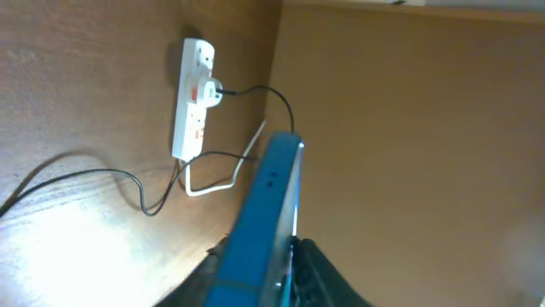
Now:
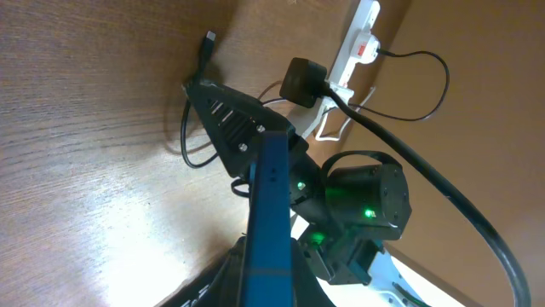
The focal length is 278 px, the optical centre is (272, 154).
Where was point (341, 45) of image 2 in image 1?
[177, 94]
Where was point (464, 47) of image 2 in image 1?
[334, 70]
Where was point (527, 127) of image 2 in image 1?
[406, 136]
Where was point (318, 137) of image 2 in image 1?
[191, 191]
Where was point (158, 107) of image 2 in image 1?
out of view
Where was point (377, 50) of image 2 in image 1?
[219, 91]
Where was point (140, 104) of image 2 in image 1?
out of view
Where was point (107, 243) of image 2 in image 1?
out of view
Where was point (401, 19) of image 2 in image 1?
[271, 52]
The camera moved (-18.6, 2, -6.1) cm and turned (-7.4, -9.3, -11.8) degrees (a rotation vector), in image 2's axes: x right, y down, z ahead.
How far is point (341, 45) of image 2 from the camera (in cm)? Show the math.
In image 1: (177, 94)
Lens distortion: small
Without the rotation = (177, 94) rotated by (7.4, 9.3, 11.8) degrees = (240, 44)
Parallax in x = 240 - 341 = -101 px
Pixels from centre = 240 - 272 = -32 px
Depth = (focal length * move right - pixels from centre * move ahead) / parallax = (278 * (-18.6) - (-32) * (-6.1)) / (-101) = (-5170.8 - 195.2) / (-101) = -5366 / (-101) = 53.1 cm
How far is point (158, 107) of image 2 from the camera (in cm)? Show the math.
In image 1: out of view, so can't triangulate
Estimated depth ~ 24.9 cm
